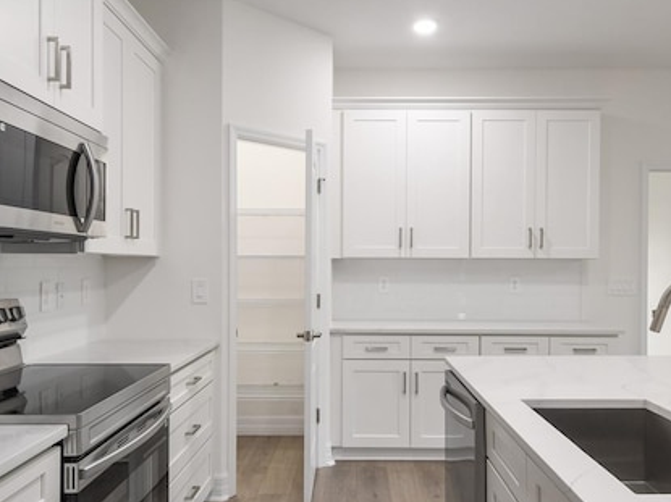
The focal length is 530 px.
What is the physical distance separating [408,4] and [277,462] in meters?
2.97

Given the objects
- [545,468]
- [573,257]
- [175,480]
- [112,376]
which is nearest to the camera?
[545,468]

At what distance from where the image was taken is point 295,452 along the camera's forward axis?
3635 millimetres

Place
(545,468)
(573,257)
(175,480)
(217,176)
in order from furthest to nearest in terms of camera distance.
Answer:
(573,257)
(217,176)
(175,480)
(545,468)

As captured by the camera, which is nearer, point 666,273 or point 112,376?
point 112,376

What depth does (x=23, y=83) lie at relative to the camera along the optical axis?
1.56 metres

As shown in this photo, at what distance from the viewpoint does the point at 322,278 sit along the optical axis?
3.43m

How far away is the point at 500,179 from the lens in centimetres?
375

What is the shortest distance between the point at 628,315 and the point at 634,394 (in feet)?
9.24

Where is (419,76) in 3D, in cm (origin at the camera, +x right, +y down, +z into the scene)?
(66, -136, 409)

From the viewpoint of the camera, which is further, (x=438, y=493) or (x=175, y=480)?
(x=438, y=493)

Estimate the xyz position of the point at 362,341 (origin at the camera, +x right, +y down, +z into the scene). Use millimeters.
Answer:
(189, 611, 3531)

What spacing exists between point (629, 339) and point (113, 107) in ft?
12.7

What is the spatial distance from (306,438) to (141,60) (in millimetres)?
2124

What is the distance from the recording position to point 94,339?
2.79m

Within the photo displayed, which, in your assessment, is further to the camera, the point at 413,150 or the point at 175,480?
the point at 413,150

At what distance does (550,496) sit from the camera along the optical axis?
1.06 m

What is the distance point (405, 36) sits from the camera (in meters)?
3.50

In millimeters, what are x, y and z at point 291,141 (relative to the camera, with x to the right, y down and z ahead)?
(-269, -685, 3291)

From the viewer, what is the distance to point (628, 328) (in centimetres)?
399

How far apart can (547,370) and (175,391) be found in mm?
1516

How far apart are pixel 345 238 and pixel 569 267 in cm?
178

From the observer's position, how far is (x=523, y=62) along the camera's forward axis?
395 cm
